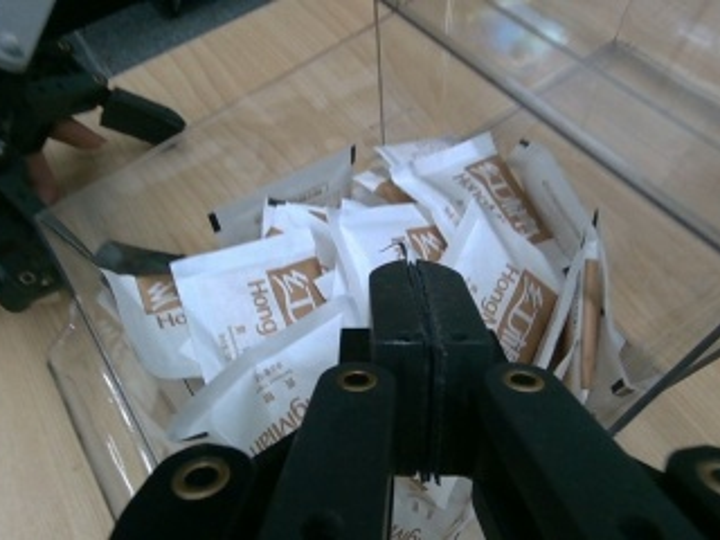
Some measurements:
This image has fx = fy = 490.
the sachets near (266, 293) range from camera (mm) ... 167
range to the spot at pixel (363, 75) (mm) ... 196
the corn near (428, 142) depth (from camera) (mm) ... no corn in this image
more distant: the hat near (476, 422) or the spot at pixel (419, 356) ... no hat visible
